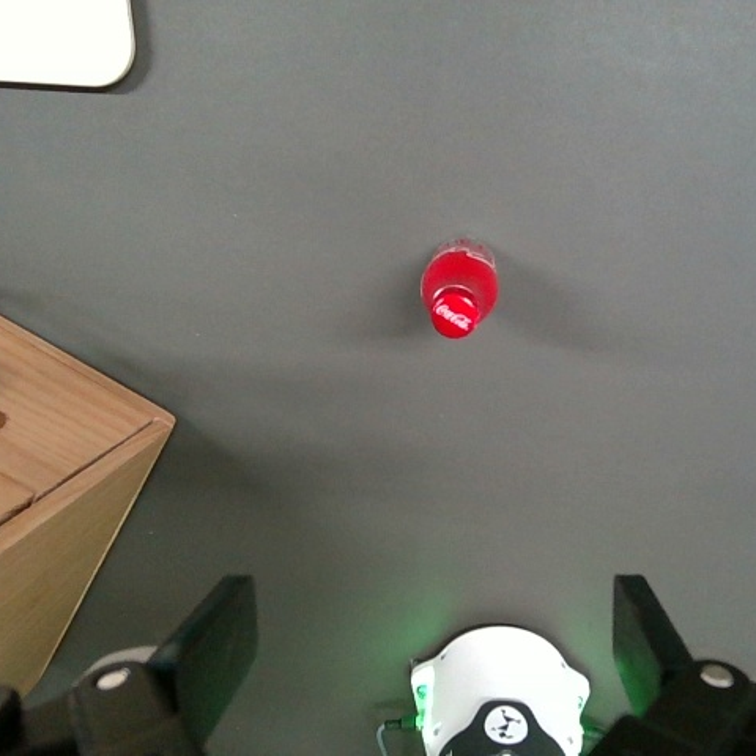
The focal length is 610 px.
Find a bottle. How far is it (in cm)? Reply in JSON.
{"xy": [460, 287], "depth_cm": 34.4}
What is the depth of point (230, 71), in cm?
46.3
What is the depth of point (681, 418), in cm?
54.9
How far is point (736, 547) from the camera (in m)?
0.592
